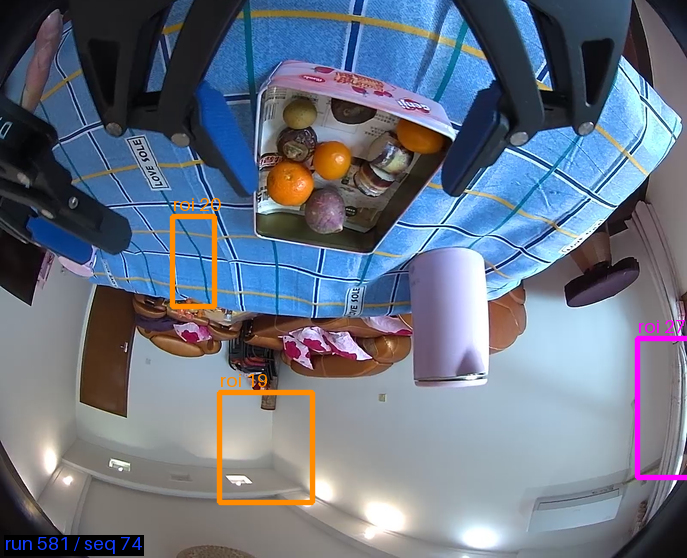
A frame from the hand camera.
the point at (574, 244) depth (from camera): 0.304 metres
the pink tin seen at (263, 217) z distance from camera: 0.308 metres
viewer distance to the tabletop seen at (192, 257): 0.439 metres
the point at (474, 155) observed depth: 0.078 metres
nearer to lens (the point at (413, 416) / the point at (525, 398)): The point at (525, 398)
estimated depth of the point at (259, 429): 3.763 metres
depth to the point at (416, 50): 0.141 metres
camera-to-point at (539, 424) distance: 1.366 metres
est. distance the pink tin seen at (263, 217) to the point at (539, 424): 2.301 metres
